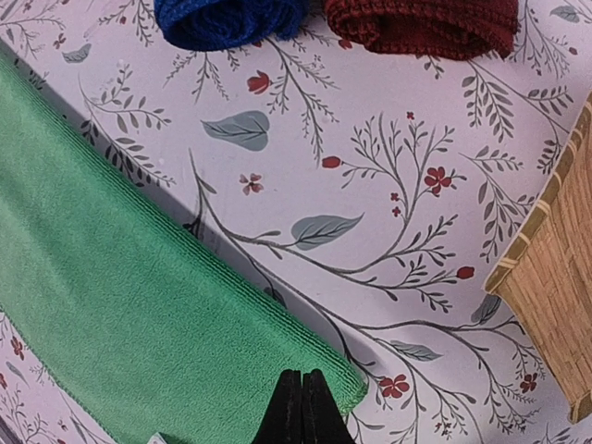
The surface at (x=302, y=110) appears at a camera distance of 14.1 cm.
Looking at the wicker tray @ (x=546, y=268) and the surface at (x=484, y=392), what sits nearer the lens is the wicker tray @ (x=546, y=268).
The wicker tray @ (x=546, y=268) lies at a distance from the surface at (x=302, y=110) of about 13.5 cm.
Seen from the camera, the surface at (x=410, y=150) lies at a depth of 13.8 cm.
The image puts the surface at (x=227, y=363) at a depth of 14.1 cm.
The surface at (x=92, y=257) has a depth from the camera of 14.5 cm.
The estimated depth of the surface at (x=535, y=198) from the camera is 13.4 cm.
